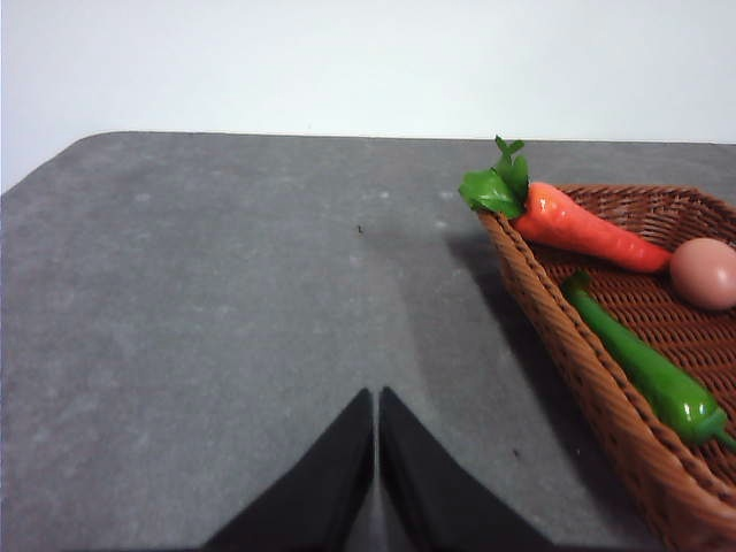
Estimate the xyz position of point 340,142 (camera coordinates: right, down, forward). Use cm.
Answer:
(-4.8, -18.1, 70.1)

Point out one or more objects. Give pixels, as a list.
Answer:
- basket (574,368)

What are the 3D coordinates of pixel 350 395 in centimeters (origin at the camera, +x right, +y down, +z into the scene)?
(-1.5, 6.9, 30.2)

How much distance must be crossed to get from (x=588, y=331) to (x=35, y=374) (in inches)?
12.09

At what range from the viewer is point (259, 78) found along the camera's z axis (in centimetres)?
67.5

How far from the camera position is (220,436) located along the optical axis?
27.3 cm

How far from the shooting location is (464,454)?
0.269 metres

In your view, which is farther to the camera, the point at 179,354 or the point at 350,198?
the point at 350,198

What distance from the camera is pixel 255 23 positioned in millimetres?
639

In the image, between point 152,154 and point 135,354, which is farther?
point 152,154

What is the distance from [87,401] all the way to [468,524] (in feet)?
0.921

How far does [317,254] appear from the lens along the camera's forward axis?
0.439 metres

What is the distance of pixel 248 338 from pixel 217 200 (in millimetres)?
228

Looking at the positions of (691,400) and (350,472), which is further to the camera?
(691,400)

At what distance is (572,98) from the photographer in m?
0.711

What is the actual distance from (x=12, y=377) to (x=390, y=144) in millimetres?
515

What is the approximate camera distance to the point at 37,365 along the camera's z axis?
313 mm

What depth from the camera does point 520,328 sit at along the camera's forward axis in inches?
14.23
